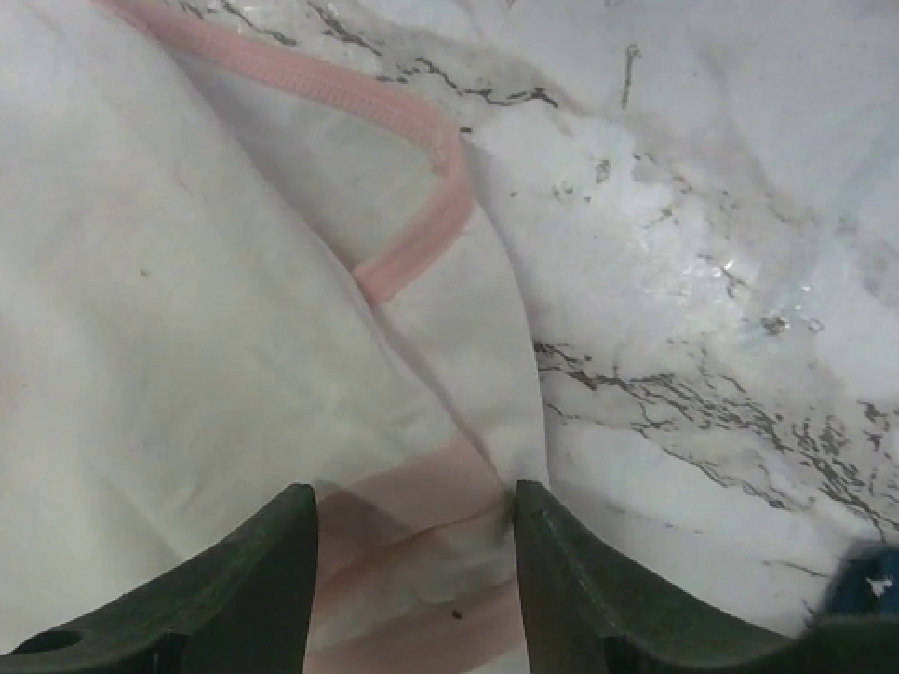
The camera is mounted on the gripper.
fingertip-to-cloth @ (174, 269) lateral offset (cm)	left 4.9
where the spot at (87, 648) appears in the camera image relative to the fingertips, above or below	below
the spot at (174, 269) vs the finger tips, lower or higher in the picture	higher
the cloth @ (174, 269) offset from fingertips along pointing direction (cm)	3.7
